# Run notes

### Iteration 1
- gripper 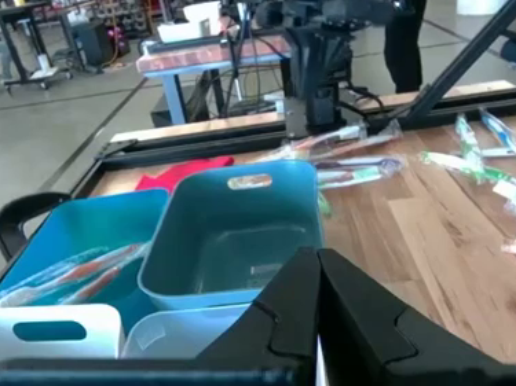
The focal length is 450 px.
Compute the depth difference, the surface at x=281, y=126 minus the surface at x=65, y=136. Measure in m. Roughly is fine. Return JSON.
{"answer_m": -2.87}
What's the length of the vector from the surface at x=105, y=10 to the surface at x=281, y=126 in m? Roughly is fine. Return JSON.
{"answer_m": 4.72}

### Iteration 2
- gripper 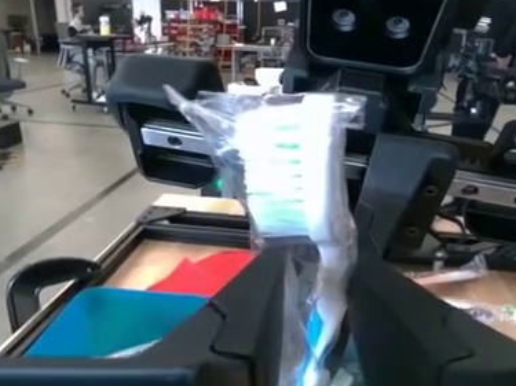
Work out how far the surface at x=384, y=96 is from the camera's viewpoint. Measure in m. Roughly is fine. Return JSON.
{"answer_m": 0.17}
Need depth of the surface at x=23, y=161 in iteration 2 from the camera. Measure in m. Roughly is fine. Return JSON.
{"answer_m": 3.91}

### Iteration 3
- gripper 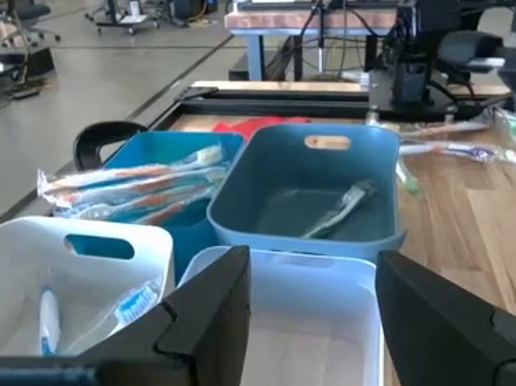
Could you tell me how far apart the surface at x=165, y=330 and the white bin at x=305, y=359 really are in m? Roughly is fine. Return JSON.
{"answer_m": 0.26}
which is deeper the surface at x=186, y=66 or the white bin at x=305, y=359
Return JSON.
{"answer": "surface at x=186, y=66"}
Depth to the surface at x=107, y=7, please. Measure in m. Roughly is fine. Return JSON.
{"answer_m": 5.43}
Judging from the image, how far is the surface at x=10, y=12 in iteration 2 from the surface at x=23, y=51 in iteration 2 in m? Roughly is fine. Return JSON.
{"answer_m": 0.41}
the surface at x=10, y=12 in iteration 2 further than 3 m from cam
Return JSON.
{"answer": true}
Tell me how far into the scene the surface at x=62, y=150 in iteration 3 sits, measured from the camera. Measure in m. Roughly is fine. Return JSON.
{"answer_m": 2.82}
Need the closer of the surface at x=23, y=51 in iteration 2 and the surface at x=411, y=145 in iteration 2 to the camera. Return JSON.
{"answer": "surface at x=411, y=145 in iteration 2"}
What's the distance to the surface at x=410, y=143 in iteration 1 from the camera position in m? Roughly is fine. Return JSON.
{"answer_m": 0.68}
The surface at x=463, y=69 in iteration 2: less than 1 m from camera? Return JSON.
{"answer": false}
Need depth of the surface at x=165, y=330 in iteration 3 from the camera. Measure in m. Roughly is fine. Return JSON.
{"answer_m": 0.07}
